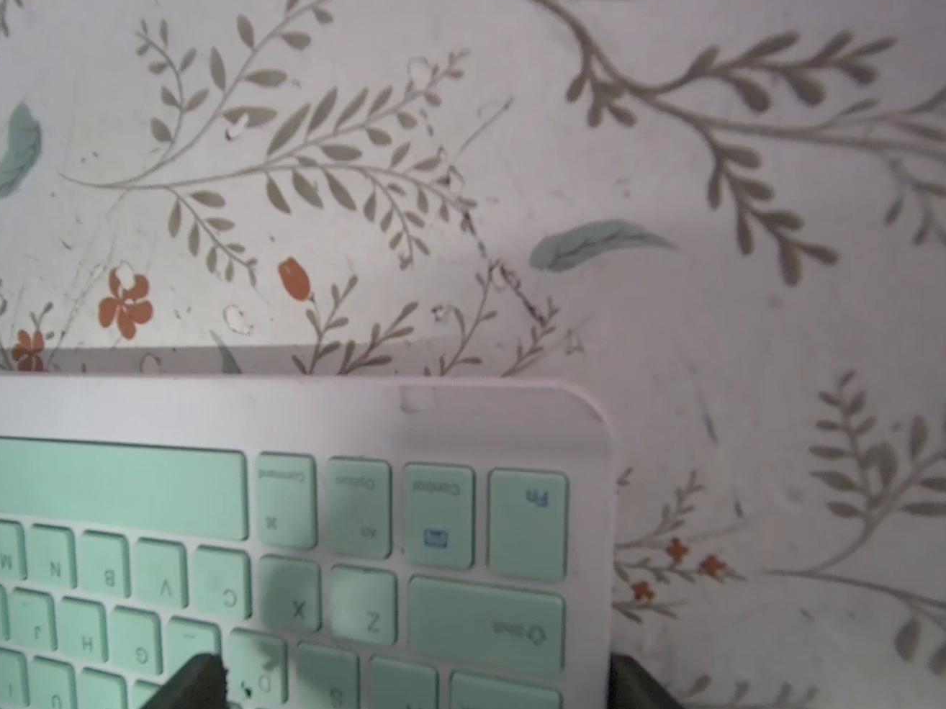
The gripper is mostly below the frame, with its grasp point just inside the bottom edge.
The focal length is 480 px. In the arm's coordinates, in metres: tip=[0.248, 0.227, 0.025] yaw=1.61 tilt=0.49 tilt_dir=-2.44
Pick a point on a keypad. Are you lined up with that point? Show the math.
Keypad: at (174, 572)
Where the gripper would land: (420, 674)
Gap right in the picture ≈ -0.060 m
Gap up in the picture ≈ 0.013 m
Picture right, in the arm's axes = (cos(yaw), sin(yaw)) = (cos(1.61), sin(1.61)) = (-0.039, 0.999)
Picture up, in the arm's axes = (-sin(yaw), cos(yaw)) = (-0.999, -0.039)
Move = gap right · picture right + gap up · picture up = -0.060 · (-0.039, 0.999) + 0.013 · (-0.999, -0.039) = (-0.011, -0.060) m
Goal = tip + move = (0.248, 0.227) + (-0.011, -0.060) = (0.237, 0.167) m
Length of the move = √((-0.011)² + (-0.060)²) = 0.061 m
Lined up (within 0.02 m)? 0.061 ≥ 0.02, so no
